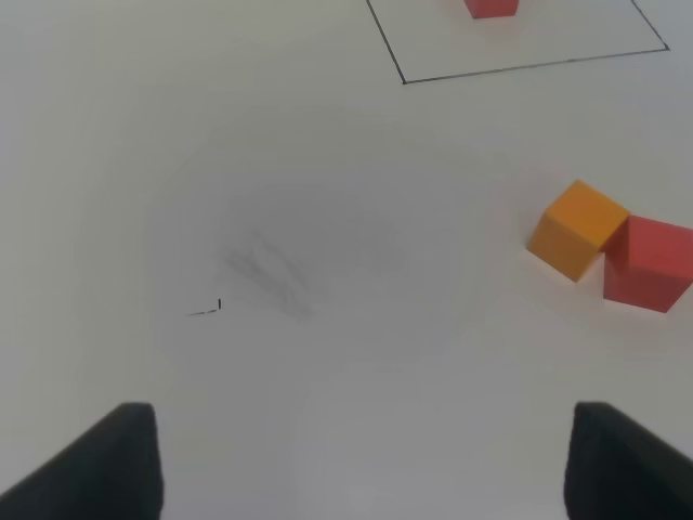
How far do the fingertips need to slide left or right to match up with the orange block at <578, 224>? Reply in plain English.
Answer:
The lateral shift required before the jaws line up with the orange block at <578, 224> is 5.1 in right.
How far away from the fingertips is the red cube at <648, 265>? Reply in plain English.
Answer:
The gap between the jaw tips and the red cube at <648, 265> is about 11.9 in.
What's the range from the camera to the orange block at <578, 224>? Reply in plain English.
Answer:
The camera's distance to the orange block at <578, 224> comes out to 15.2 in.
